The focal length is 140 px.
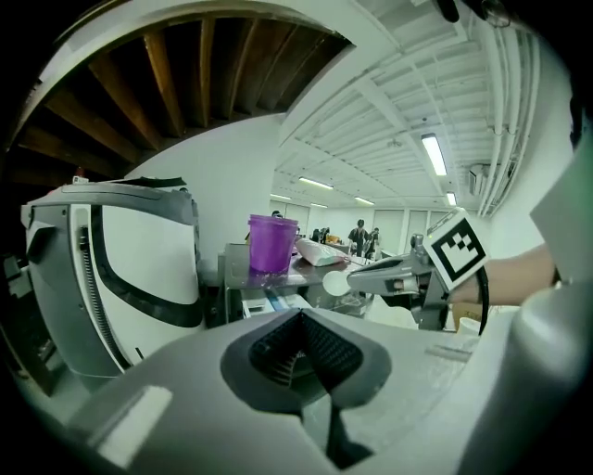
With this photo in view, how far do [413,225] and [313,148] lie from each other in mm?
4862

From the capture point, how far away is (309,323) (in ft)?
0.31

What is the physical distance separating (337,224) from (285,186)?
8.551 feet

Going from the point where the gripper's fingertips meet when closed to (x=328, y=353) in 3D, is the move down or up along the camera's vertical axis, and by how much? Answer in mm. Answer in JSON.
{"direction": "down", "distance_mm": 20}

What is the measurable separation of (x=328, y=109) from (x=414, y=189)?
11.399 ft

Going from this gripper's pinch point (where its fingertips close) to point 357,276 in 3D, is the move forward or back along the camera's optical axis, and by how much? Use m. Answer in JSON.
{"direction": "forward", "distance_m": 0.095}

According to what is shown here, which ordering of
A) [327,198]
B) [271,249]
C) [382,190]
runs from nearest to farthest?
[271,249]
[382,190]
[327,198]

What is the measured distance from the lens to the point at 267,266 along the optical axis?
40.8cm

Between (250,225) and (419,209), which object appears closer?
(250,225)

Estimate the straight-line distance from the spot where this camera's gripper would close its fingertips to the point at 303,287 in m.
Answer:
0.28

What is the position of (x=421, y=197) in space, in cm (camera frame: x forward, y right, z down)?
(355.5, 399.0, -133.5)

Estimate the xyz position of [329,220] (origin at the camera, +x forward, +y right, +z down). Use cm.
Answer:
(576.8, 133.6, -76.0)

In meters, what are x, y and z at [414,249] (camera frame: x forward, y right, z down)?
(0.163, 0.164, 0.015)

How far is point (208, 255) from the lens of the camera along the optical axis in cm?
154.2

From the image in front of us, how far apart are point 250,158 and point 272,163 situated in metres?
0.32

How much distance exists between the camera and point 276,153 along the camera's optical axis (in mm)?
1746

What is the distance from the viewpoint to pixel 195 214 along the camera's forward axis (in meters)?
1.05

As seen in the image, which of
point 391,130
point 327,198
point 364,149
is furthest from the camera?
point 327,198

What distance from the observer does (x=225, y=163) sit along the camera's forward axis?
1.41m

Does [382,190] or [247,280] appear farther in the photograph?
[382,190]

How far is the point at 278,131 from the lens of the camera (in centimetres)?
165.2

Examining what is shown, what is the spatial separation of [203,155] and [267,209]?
103.2cm

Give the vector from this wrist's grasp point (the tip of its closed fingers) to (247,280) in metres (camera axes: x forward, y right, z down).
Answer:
(0.218, -0.132, 0.052)

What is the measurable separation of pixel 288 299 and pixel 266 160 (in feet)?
6.00

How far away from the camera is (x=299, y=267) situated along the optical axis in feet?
1.62

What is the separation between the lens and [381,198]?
183.20 inches

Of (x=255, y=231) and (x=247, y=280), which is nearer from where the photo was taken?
(x=247, y=280)
